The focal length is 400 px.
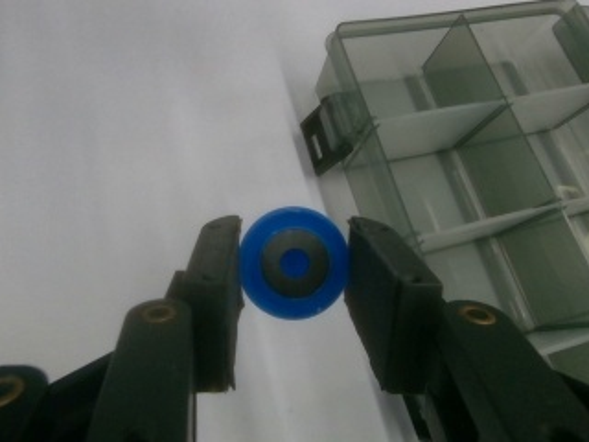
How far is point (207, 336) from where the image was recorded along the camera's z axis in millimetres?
70

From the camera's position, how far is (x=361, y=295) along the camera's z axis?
8.5 cm

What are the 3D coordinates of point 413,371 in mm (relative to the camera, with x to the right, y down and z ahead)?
(21, 27, 74)

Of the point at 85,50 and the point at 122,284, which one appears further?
the point at 85,50

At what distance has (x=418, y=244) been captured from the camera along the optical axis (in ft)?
0.478

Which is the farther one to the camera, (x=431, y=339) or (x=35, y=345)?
(x=35, y=345)

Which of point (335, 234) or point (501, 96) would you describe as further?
point (501, 96)

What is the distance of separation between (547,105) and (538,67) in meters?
0.053

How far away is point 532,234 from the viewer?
0.600 ft

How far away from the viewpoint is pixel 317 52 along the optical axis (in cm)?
21.9

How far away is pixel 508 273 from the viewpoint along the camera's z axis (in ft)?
0.653

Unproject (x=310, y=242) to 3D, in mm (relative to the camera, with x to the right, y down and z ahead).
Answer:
(3, 4, 85)

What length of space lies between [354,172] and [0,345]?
6.24 inches

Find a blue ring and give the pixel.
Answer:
(291, 264)

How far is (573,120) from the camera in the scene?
22.2cm

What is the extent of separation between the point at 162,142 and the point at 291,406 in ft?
0.416

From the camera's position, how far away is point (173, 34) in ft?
0.662

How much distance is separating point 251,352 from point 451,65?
16.5 cm
